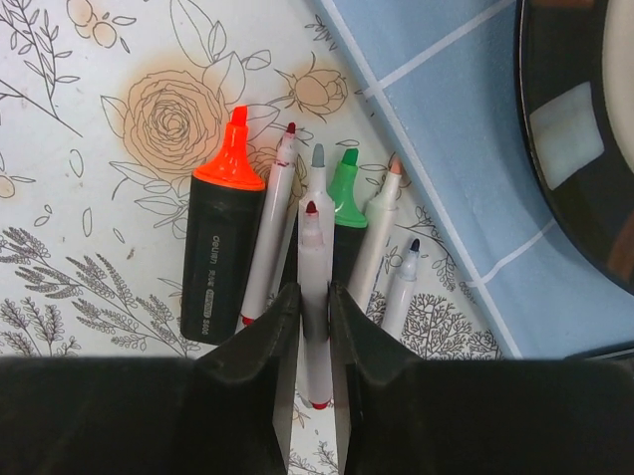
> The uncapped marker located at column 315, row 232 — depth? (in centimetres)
12.2 cm.
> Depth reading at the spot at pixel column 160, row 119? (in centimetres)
14.8 cm.
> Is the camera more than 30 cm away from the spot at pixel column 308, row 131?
No.
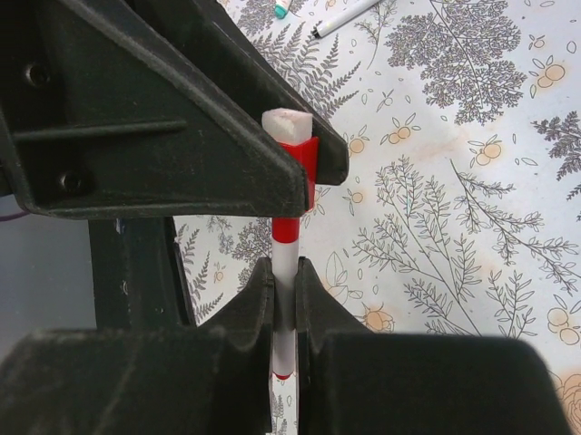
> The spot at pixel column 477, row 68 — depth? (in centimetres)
24.5 cm.
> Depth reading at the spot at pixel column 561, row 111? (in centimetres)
21.3 cm.
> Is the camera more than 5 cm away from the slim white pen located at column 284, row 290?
Yes.
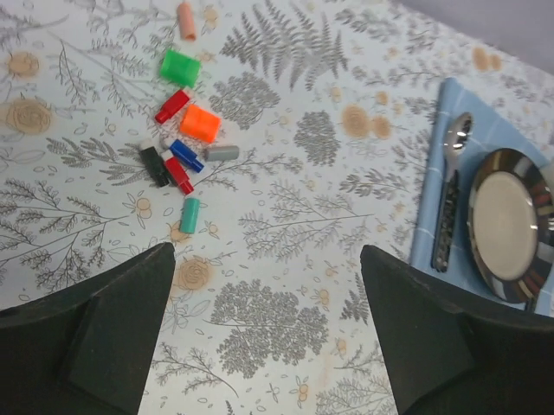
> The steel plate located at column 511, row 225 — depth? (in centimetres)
50.4 cm.
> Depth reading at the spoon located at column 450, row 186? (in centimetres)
44.7 cm.
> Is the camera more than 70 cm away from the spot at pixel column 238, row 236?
No.
